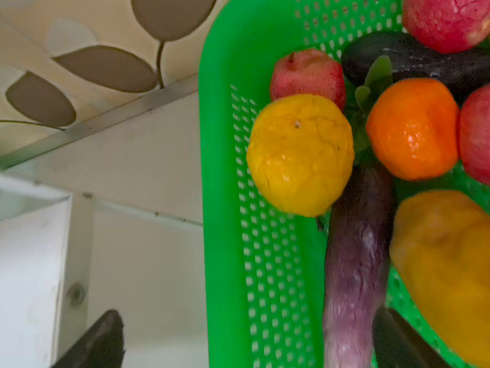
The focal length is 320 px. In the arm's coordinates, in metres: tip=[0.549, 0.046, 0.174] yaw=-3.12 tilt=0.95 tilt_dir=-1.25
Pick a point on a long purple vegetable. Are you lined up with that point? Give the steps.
Long purple vegetable: at (354, 263)
Going straight down, the gripper lands at: (320, 312)
Error right in the picture ≈ 0.025 m
Error up in the picture ≈ 0.025 m
Picture right, in the arm's axes = (cos(yaw), sin(yaw)) = (cos(-3.12), sin(-3.12)) = (-1.000, -0.022)
Picture up, in the arm's axes = (-sin(yaw), cos(yaw)) = (0.022, -1.000)
Move = error right × picture right + error up × picture up = 0.025 × (-1.000, -0.022) + 0.025 × (0.022, -1.000) = (-0.024, -0.026) m
Goal = tip + move = (0.549, 0.046) + (-0.024, -0.026) = (0.525, 0.020) m
Length of the move = √((-0.024)² + (-0.026)²) = 0.035 m
Lined up (within 0.02 m)? 0.035 ≥ 0.02, so no
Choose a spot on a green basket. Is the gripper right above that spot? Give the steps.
Green basket: at (225, 164)
Going straight down, the gripper lands at: (320, 312)
Error right in the picture ≈ -0.037 m
Error up in the picture ≈ 0.075 m
Picture right, in the arm's axes = (cos(yaw), sin(yaw)) = (cos(-3.12), sin(-3.12)) = (-1.000, -0.022)
Picture up, in the arm's axes = (-sin(yaw), cos(yaw)) = (0.022, -1.000)
Move = error right × picture right + error up × picture up = -0.037 × (-1.000, -0.022) + 0.075 × (0.022, -1.000) = (0.039, -0.074) m
Goal = tip + move = (0.549, 0.046) + (0.039, -0.074) = (0.588, -0.028) m
Length of the move = √(0.039² + (-0.074)²) = 0.084 m
Lined up (within 0.02 m)? 0.084 ≥ 0.02, so no
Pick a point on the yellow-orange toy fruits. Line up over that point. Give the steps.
Yellow-orange toy fruits: at (301, 154)
Going straight down, the gripper lands at: (320, 312)
Error right in the picture ≈ 0.008 m, after correcting for the viewing angle (in raw pixels, the point is left of the landing spot)
Error up in the picture ≈ 0.074 m
Picture right, in the arm's axes = (cos(yaw), sin(yaw)) = (cos(-3.12), sin(-3.12)) = (-1.000, -0.022)
Picture up, in the arm's axes = (-sin(yaw), cos(yaw)) = (0.022, -1.000)
Move = error right × picture right + error up × picture up = 0.008 × (-1.000, -0.022) + 0.074 × (0.022, -1.000) = (-0.006, -0.074) m
Goal = tip + move = (0.549, 0.046) + (-0.006, -0.074) = (0.543, -0.028) m
Length of the move = √((-0.006)² + (-0.074)²) = 0.074 m
Lined up before moving (within 0.02 m)? 0.074 ≥ 0.02, so no
